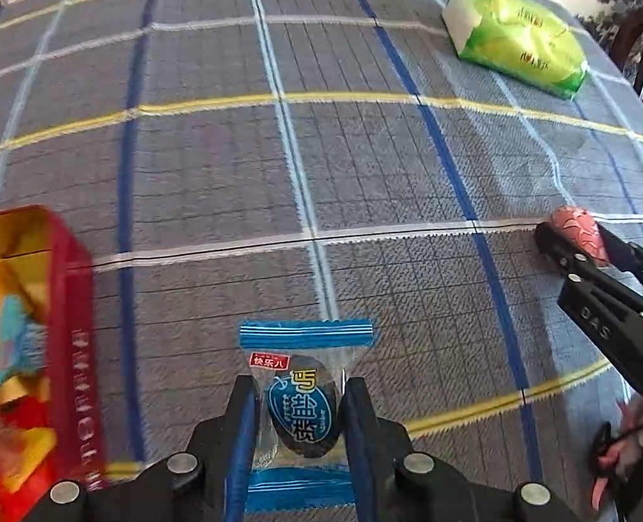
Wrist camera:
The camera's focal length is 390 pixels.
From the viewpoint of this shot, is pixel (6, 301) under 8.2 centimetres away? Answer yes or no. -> no
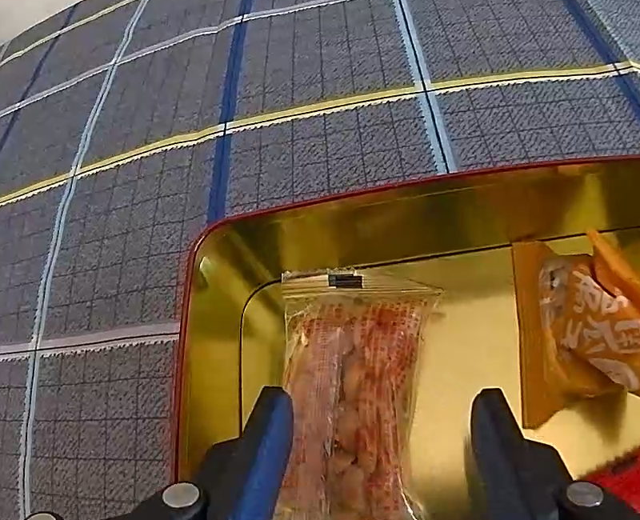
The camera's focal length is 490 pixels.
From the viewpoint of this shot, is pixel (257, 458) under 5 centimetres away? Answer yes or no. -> no
